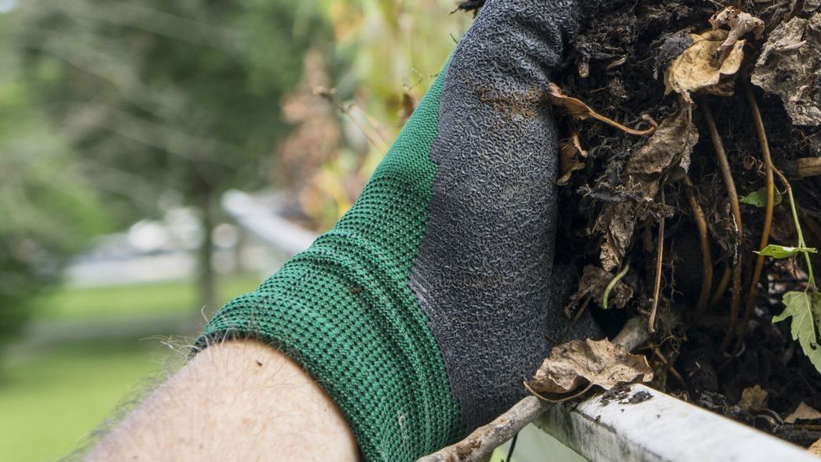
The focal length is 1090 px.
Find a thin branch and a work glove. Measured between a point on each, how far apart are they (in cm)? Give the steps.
Thin branch: at (766, 219), depth ≈ 31.3 cm
Work glove: at (454, 218), depth ≈ 31.7 cm
Difference across the image ≈ 9.0 cm
Depth difference = 31.7 − 31.3 = 0.4 cm
Distance = √(difference across the image² + depth difference²) = √(9.0² + 0.4²) = 9.0 cm
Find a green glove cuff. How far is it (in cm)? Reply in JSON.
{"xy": [364, 310], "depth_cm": 30.5}
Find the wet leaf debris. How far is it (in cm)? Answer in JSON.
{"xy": [752, 163], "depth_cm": 32.1}
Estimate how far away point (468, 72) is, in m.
0.33
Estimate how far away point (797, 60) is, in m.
0.31
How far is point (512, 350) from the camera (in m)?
0.32
